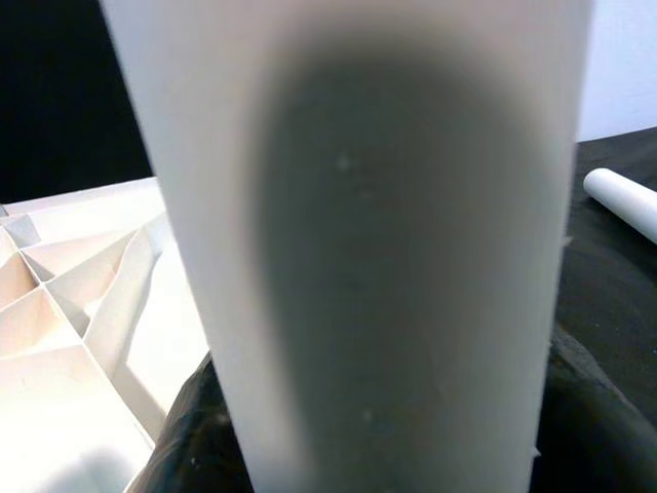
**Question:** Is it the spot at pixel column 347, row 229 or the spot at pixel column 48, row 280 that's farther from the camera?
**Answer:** the spot at pixel column 48, row 280

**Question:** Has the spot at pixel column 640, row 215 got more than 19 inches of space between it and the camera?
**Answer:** no

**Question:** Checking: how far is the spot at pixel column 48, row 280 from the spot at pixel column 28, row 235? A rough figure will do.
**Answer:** 5 inches

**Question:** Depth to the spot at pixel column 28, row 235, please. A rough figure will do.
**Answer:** 16 inches

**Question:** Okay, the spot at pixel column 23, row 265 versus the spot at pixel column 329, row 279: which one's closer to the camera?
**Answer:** the spot at pixel column 329, row 279

